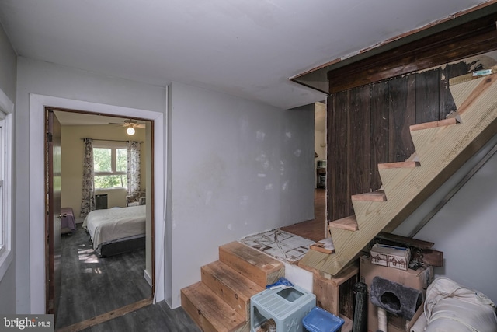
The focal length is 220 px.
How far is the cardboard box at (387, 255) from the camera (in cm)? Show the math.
Endpoints: (370, 252), (409, 259)
True size ~ 32.7 cm
Size in the image = sqrt((409 - 370)**2 + (259 - 252)**2) = 40 px
Depth = focal length * true size / size in the image = 220 * 32.7 / 40 = 179.9 cm
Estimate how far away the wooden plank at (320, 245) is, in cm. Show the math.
Endpoints: (309, 246), (333, 246)
True size ~ 21.1 cm
Size in the image = 333 - 309 = 24 px
Depth = focal length * true size / size in the image = 220 * 21.1 / 24 = 193.4 cm
